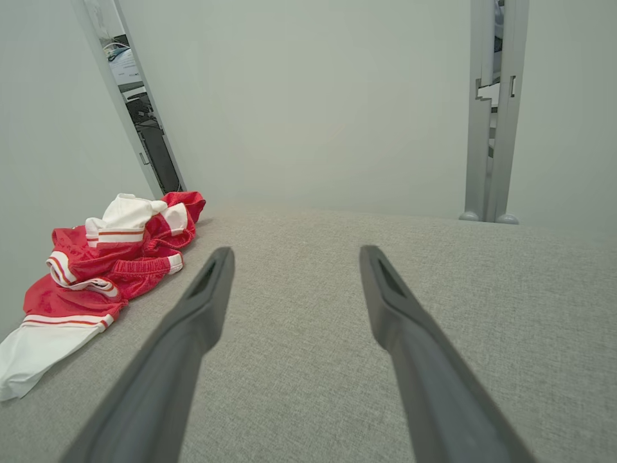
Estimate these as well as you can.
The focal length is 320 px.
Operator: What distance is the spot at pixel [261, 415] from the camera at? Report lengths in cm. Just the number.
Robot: 22.4
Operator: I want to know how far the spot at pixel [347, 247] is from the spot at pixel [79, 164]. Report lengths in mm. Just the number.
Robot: 736
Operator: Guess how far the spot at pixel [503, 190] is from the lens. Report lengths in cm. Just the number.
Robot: 63.5
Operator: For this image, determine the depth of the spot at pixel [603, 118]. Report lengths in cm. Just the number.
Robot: 51.0
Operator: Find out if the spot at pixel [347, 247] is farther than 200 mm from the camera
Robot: Yep
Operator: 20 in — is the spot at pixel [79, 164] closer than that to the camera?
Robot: Nope
